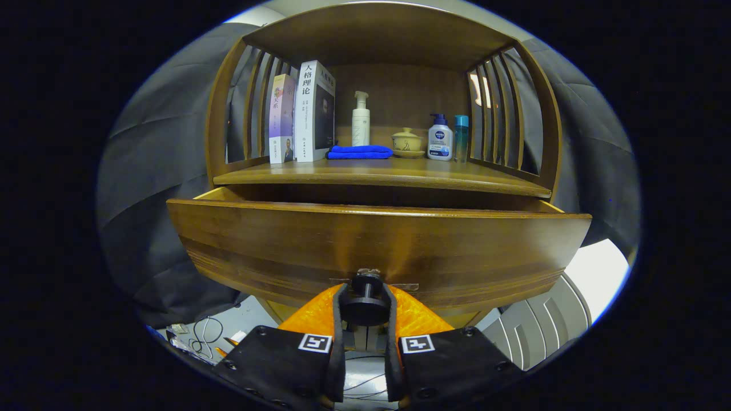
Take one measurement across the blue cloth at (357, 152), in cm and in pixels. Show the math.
Real size: about 13.0 cm
Edges: (329, 152), (392, 152)
Size in the image = 392 - 329 = 63 px
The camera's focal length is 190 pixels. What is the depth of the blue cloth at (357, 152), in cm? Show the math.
Distance = focal length * real size / size in the image = 190 * 13.0 / 63 = 39.2 cm
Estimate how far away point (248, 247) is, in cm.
13.5
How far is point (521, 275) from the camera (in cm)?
12.7
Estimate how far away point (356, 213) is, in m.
0.114
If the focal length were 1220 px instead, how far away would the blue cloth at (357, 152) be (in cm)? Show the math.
Distance = focal length * real size / size in the image = 1220 * 13.0 / 63 = 251.7 cm
